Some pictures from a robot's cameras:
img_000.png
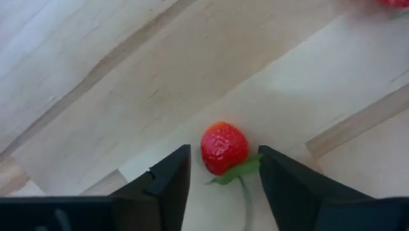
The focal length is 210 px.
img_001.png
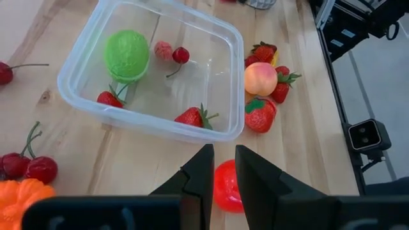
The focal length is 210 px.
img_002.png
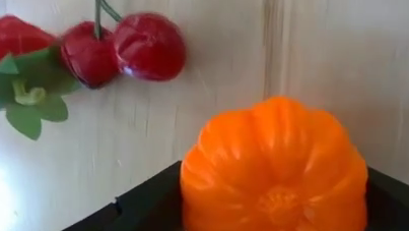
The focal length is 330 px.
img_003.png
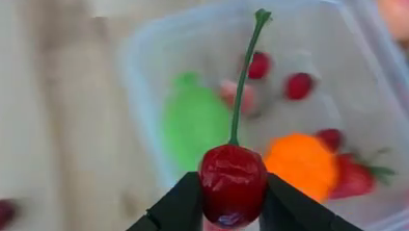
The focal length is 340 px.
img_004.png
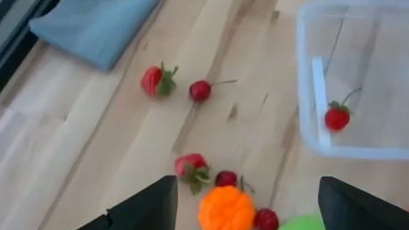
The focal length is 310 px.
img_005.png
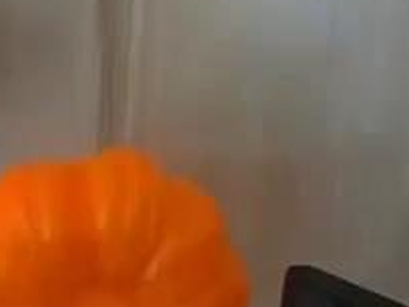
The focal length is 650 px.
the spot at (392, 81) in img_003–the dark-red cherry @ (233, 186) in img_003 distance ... 17.2 cm
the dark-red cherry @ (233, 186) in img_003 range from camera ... 9.4 cm
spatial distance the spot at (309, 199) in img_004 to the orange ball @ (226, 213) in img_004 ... 9.2 cm
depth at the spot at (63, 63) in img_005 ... 12.7 cm
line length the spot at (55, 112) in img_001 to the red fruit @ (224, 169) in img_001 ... 18.6 cm
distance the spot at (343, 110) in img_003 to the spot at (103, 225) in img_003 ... 20.6 cm
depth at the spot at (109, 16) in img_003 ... 28.0 cm
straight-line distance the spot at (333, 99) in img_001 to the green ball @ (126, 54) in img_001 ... 38.7 cm
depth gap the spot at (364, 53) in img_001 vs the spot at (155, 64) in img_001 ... 179.0 cm
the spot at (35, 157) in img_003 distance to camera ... 24.2 cm
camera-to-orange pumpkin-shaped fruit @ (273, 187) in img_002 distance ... 8.4 cm
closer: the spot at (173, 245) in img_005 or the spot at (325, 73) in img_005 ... The spot at (173, 245) in img_005
